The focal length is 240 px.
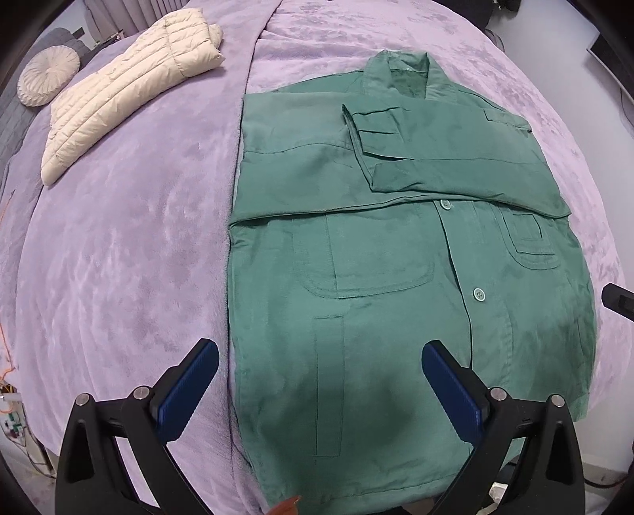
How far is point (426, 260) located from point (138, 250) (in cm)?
29.9

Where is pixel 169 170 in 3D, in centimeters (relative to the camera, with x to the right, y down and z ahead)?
(-18.0, -12.0, 23.4)

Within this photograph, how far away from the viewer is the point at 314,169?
0.25m

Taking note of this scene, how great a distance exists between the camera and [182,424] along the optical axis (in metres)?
0.07

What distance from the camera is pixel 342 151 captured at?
256 millimetres

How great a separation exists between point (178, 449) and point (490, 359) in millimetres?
314

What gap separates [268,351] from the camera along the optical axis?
19.3cm

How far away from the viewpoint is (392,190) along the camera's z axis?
246 millimetres

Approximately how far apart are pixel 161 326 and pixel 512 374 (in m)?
0.35

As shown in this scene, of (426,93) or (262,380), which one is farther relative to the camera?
(426,93)

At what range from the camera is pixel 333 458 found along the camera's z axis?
0.541 ft

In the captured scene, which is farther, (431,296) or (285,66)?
(285,66)

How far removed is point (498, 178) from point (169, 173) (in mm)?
420

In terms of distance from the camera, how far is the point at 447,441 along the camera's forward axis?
16.1 centimetres

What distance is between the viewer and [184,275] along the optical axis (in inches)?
8.23

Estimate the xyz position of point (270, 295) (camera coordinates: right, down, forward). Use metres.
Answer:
(-0.043, 0.023, 0.210)

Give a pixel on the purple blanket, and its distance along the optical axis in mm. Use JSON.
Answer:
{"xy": [119, 258], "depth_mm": 203}
